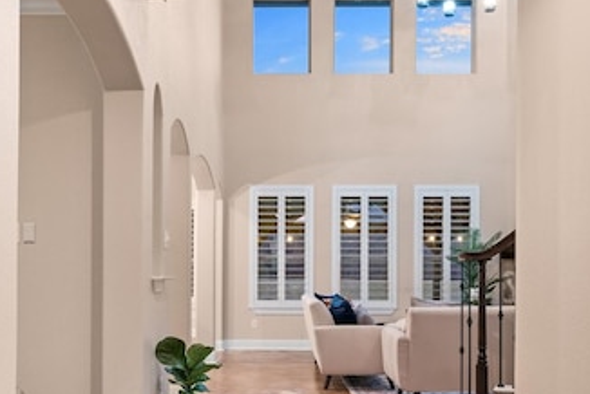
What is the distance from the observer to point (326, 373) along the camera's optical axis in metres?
6.05

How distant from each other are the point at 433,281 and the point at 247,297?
2.68 metres

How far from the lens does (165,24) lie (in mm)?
4573

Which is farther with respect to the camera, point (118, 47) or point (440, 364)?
point (440, 364)

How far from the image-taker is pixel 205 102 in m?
7.22

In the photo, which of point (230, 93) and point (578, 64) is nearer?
point (578, 64)

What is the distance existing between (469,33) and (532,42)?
23.7 ft

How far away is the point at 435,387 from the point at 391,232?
4.18 meters

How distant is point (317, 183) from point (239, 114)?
1508 millimetres

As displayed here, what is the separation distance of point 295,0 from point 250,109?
5.80 ft

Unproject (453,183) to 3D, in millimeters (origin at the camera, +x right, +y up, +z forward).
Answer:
(2275, 176, 9373)

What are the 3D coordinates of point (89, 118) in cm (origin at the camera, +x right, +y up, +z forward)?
(-123, 46, 381)

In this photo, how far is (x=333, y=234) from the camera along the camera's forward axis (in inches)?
362

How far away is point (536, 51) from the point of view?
2.85 m

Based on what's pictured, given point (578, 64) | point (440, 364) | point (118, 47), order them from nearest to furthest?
point (578, 64)
point (118, 47)
point (440, 364)

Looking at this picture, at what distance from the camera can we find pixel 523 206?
9.55 ft

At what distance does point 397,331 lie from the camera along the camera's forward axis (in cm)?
551

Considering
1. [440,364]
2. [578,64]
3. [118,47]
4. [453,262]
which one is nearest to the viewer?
[578,64]

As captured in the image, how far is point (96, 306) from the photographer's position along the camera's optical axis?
3.70m

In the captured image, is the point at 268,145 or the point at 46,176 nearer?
the point at 46,176

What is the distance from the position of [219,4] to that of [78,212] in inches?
229

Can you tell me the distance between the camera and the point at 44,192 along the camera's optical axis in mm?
3761

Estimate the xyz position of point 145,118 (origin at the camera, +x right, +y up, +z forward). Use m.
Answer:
(-0.88, 0.46, 3.77)
